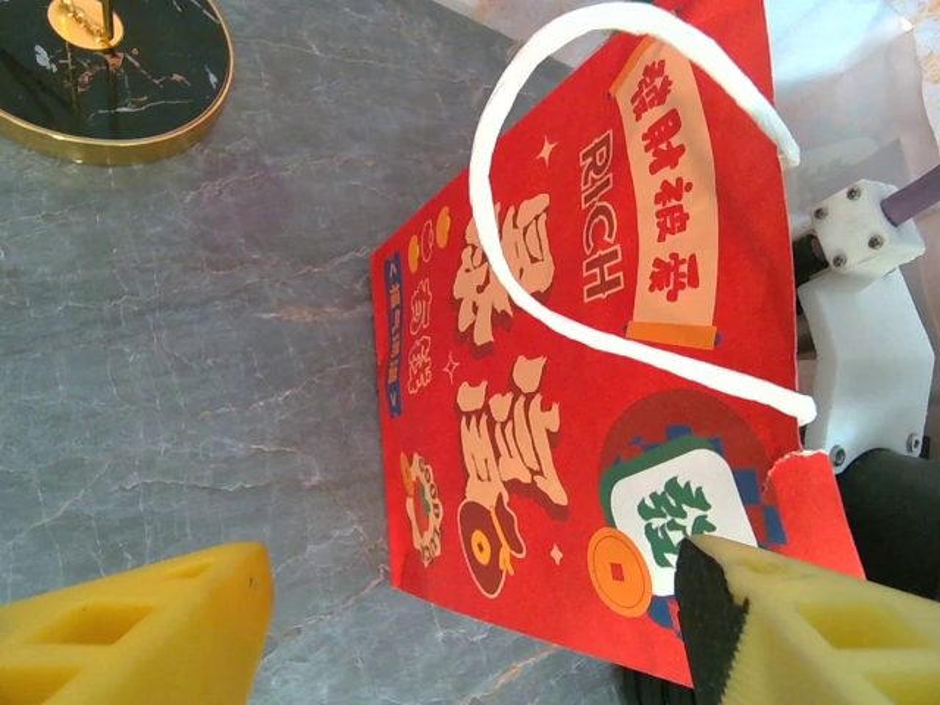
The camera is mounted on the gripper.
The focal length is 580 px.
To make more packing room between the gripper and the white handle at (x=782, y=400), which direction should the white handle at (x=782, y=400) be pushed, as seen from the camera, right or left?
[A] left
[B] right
[B]
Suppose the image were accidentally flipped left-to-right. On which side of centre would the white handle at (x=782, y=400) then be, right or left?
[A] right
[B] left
[B]
